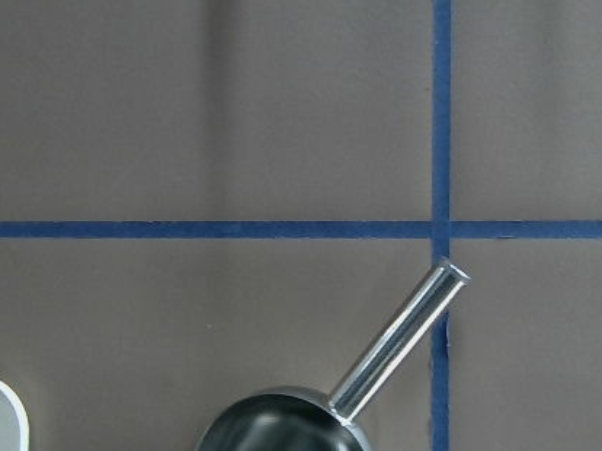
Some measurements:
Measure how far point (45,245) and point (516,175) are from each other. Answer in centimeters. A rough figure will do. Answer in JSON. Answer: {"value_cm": 28}
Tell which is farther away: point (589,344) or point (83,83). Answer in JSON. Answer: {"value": "point (83,83)"}
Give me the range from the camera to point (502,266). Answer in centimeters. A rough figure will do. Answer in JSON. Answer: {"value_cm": 37}
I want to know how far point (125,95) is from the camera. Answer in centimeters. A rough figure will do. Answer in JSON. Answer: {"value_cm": 42}
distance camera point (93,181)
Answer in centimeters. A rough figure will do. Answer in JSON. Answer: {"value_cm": 41}
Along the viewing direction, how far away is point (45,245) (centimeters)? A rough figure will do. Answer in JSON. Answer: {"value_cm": 42}
